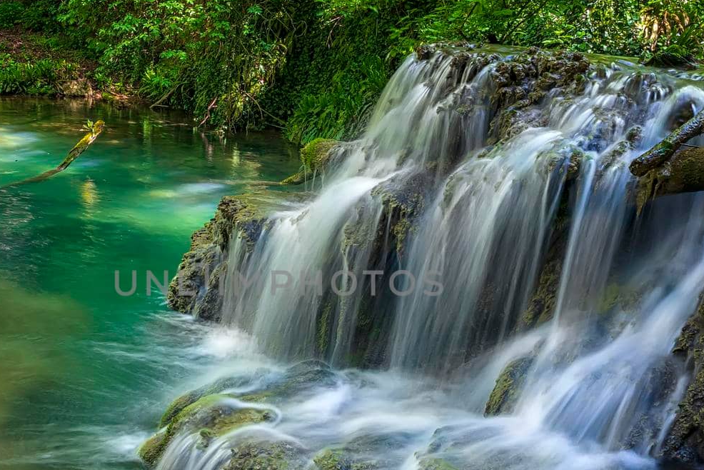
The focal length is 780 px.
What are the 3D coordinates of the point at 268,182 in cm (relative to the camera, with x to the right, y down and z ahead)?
(-150, -93, 1388)

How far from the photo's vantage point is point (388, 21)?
1545 centimetres

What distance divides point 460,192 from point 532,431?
227cm

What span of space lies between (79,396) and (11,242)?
4747mm

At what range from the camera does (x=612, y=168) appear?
5801mm

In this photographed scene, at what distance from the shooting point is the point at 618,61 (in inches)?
293

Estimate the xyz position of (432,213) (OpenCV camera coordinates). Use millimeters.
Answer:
(666, -172, 6707)

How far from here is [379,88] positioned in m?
14.9

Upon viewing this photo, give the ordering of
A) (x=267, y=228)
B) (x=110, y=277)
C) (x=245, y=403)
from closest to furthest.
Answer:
(x=245, y=403) → (x=267, y=228) → (x=110, y=277)

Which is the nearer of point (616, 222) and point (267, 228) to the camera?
point (616, 222)

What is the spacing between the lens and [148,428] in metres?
5.95

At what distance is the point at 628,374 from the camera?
490 cm

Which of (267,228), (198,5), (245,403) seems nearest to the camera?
(245,403)

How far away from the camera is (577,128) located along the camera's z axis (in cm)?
638

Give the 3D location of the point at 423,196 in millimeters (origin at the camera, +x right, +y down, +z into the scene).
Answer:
(616, -328, 6959)

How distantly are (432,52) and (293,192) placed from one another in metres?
2.23

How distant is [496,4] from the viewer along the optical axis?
10883 mm

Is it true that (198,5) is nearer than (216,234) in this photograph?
No

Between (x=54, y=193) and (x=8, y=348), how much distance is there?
6544mm

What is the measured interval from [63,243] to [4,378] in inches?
170

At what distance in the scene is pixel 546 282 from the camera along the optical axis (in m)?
5.93

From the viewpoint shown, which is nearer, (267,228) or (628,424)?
(628,424)

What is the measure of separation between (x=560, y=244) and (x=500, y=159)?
0.92 meters
